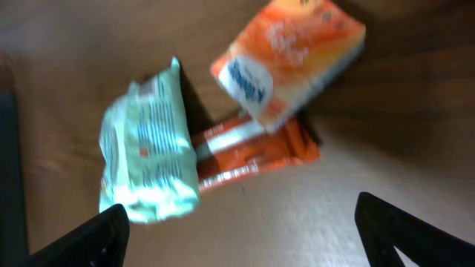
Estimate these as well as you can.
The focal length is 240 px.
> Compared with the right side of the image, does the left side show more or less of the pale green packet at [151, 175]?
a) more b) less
a
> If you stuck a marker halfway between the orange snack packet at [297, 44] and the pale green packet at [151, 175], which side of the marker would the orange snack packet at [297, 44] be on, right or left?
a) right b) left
a
